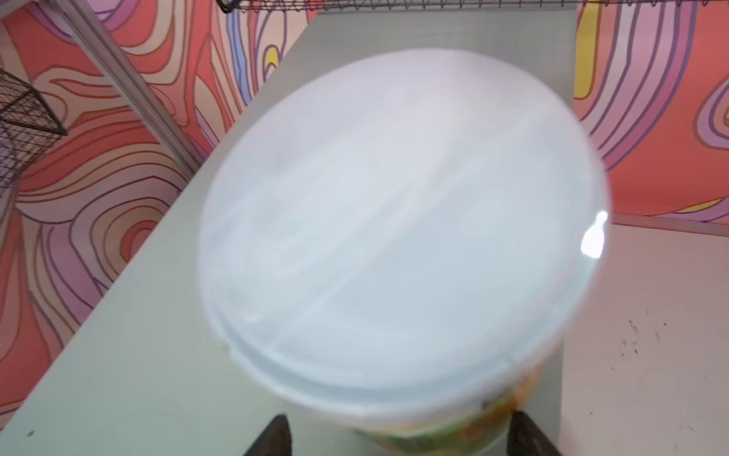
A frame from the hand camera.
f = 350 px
Q1. How far apart are pixel column 486, row 169 and the spot @ column 401, row 222 in real space, point to point?
A1. 0.8 in

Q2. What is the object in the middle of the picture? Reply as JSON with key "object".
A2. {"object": "container with a white lid"}

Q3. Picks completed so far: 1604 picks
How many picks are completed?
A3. 1604 picks

Q4. Please compute the straight-line distance between the counter @ column 127, row 408 and pixel column 372, row 309.
A4. 5.5 in

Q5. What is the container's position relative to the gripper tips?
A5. The container is between the two dark gripper tips.

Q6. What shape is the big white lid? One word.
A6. Round

